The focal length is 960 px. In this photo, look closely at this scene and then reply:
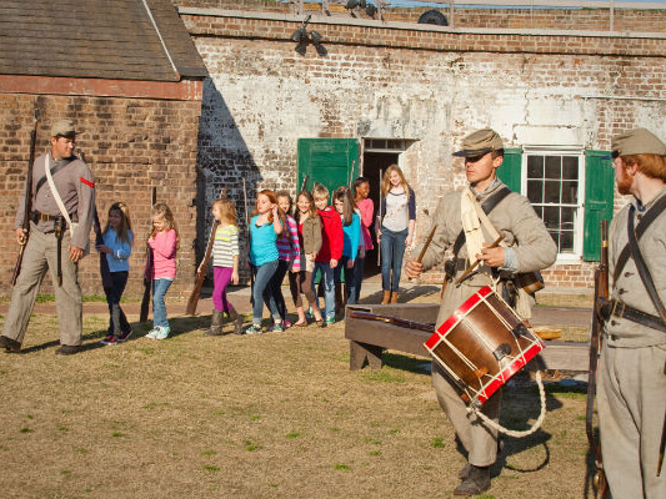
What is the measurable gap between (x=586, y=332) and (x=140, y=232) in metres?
6.67

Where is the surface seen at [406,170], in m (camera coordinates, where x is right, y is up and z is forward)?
(1.34, 1.44, 17.33)

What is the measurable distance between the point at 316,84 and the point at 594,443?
12521 mm

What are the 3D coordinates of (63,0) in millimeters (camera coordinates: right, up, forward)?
(-4317, 3988, 15231)

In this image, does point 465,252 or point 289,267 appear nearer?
point 465,252

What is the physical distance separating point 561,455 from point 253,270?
18.6 ft

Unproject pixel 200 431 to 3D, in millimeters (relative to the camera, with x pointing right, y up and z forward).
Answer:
(-896, -1230, 6453)

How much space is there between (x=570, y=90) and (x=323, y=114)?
457 cm

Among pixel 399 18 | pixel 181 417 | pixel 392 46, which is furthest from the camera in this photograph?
pixel 399 18

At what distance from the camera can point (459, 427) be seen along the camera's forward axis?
5.37 meters

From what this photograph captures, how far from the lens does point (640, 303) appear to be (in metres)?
4.43

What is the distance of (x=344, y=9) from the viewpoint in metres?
21.1

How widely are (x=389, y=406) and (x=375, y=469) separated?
1.66 m

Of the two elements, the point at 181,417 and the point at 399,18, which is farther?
the point at 399,18

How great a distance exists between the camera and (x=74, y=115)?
14.0 meters

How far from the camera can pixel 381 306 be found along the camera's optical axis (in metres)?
8.83

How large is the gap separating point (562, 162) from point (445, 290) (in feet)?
41.3

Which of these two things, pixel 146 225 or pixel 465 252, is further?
pixel 146 225

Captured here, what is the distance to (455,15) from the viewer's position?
22.8 meters

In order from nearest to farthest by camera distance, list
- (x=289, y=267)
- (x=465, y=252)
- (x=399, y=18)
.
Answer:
(x=465, y=252) < (x=289, y=267) < (x=399, y=18)

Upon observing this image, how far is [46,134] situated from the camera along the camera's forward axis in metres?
14.0

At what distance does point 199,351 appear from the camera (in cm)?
951

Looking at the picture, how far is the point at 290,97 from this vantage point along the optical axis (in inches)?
651
